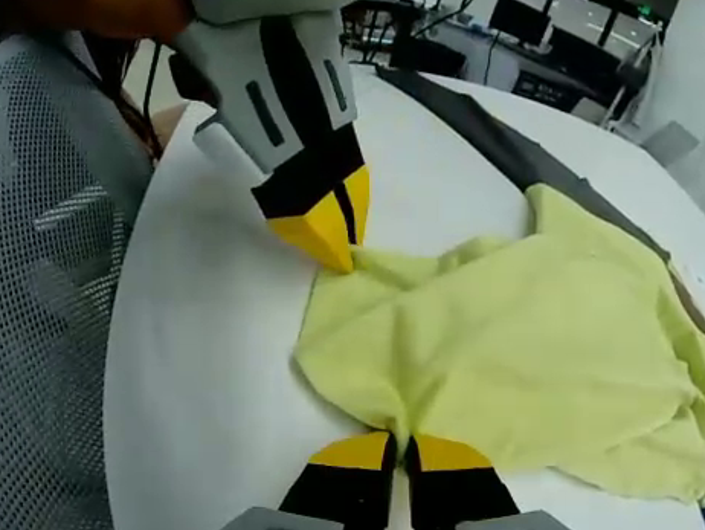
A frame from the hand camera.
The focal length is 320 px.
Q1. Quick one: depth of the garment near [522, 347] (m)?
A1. 0.129 m

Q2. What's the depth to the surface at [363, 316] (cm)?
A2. 13.9 cm

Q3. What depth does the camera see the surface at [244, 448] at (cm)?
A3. 10.7 cm

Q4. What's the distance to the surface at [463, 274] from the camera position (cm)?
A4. 14.9 cm

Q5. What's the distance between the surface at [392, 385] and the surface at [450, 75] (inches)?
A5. 98.2 in

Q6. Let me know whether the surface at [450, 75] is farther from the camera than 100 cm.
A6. Yes

